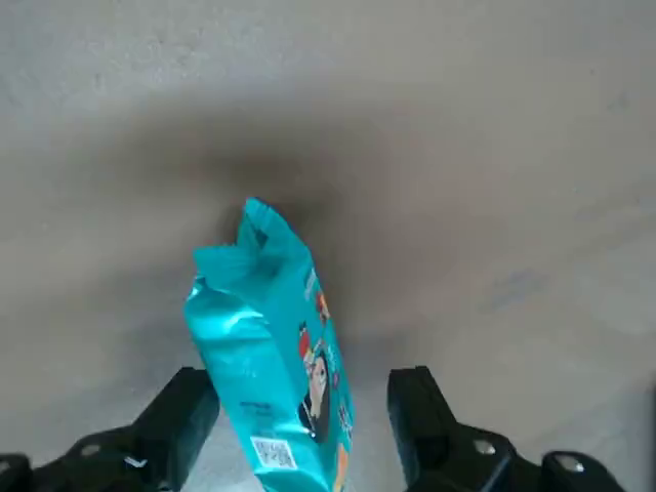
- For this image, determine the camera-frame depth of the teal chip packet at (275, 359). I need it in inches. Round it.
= 5
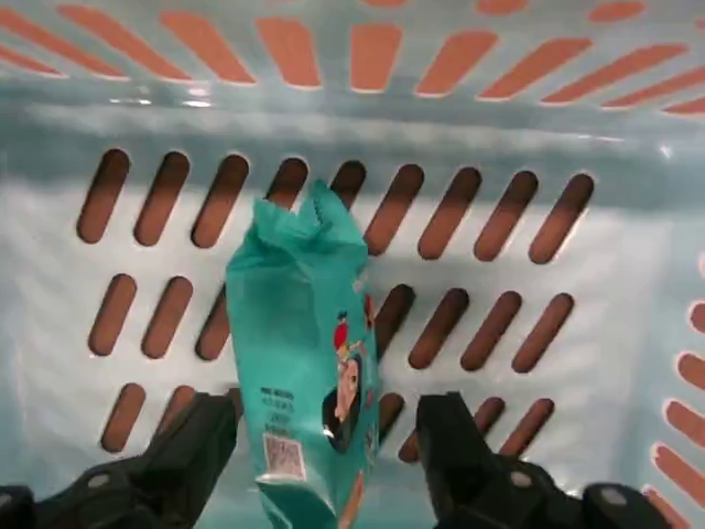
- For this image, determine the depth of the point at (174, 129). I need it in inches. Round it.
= 6
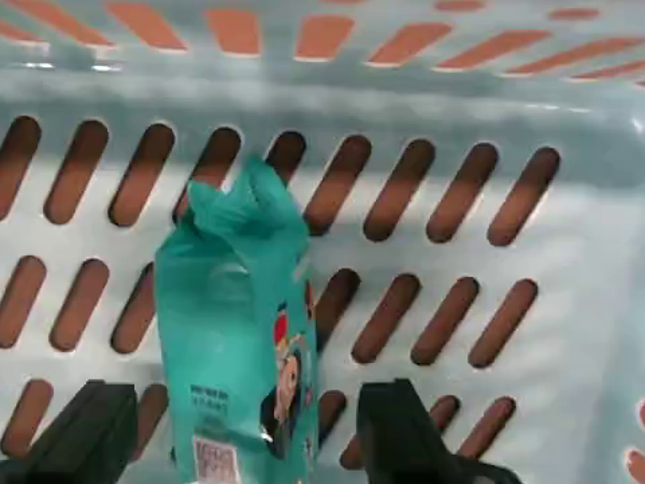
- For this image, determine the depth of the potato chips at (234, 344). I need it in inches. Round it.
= 5
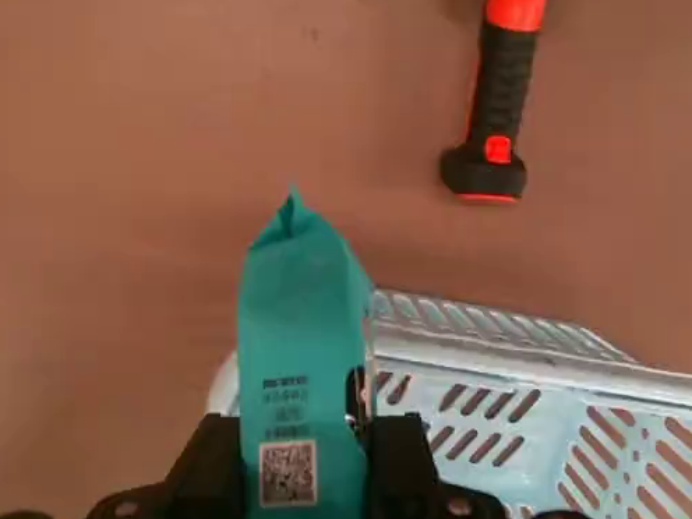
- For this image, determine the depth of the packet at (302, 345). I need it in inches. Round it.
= 5
